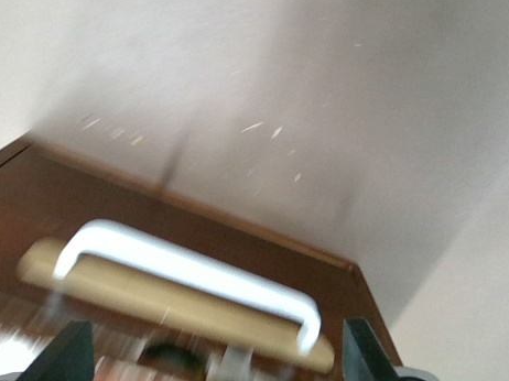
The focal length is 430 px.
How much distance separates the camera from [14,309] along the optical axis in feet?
0.702

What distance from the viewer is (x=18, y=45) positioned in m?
0.346

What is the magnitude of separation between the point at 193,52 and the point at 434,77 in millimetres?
210

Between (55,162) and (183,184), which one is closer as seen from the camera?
(55,162)

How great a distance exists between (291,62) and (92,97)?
0.175 metres

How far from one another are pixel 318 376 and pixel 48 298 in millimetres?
164

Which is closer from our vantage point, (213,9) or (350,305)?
(213,9)

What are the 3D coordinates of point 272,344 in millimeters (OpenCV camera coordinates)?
(11, 94, 263)

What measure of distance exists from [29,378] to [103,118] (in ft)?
0.958

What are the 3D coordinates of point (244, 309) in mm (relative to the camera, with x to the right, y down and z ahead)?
(-7, 74, 269)

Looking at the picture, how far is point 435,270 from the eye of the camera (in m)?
0.454

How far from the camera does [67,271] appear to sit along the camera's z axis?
241 mm

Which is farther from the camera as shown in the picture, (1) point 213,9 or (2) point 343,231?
(2) point 343,231

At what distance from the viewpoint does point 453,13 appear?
0.349m

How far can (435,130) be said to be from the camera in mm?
390

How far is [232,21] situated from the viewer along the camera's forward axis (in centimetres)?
34.6

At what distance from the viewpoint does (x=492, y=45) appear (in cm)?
36.0
